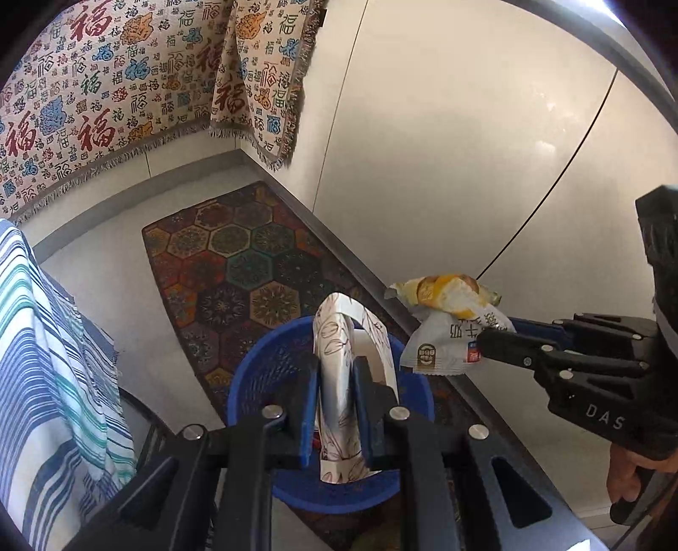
The estimated depth of the spot at column 213, row 373 from the camera is 48 cm.
Seen from the camera, the spot at column 382, row 195 lies at a depth of 47 cm.
The estimated depth of the spot at column 165, row 190 from the camera is 73 cm.
Checking the spot at column 468, row 192 against the spot at column 245, row 196, the one with less depth is the spot at column 468, row 192.
Looking at the spot at column 280, row 209 and the spot at column 302, row 506, the camera sits closer to the spot at column 302, row 506.
